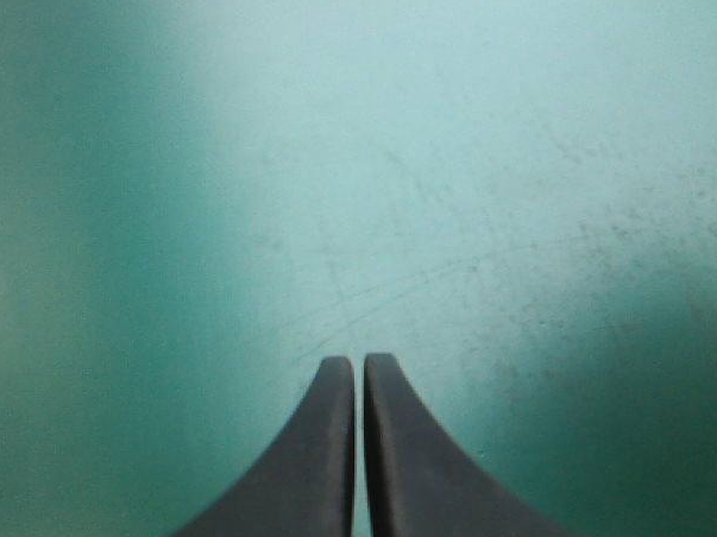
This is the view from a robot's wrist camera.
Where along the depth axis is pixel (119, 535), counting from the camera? 26.6 cm
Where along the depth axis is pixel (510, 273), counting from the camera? 33.2 cm
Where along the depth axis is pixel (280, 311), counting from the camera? 31.2 cm
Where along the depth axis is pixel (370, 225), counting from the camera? 33.6 cm
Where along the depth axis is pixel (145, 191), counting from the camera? 33.3 cm
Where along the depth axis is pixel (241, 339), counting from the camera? 30.4 cm
